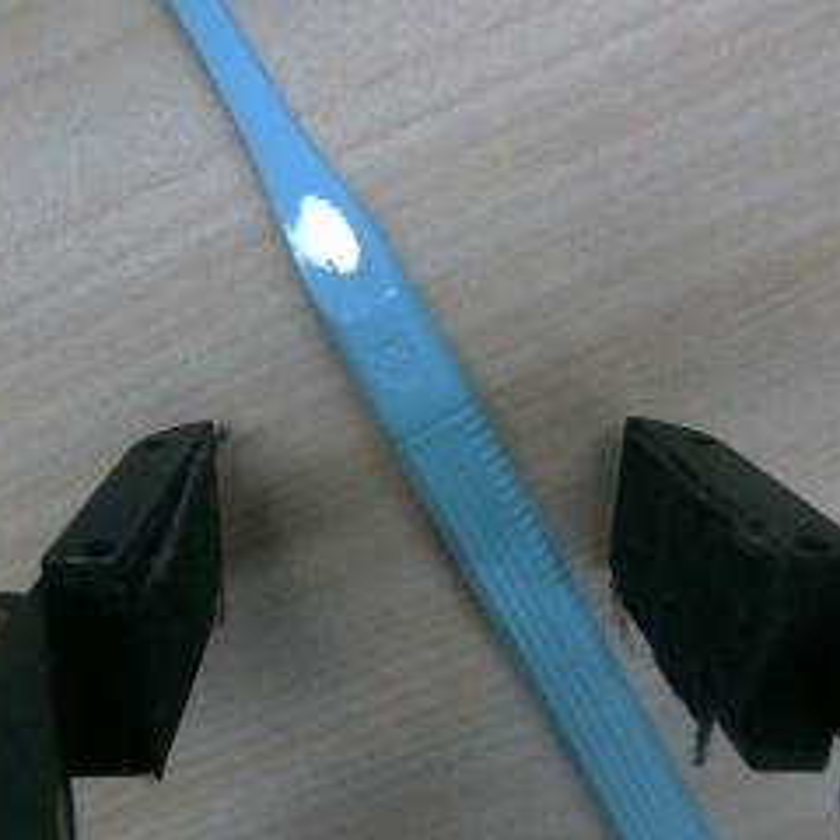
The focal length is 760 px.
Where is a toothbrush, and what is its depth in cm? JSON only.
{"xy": [372, 313], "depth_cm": 10.4}
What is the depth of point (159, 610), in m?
0.07
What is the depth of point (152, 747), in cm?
6.7
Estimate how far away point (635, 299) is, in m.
0.11
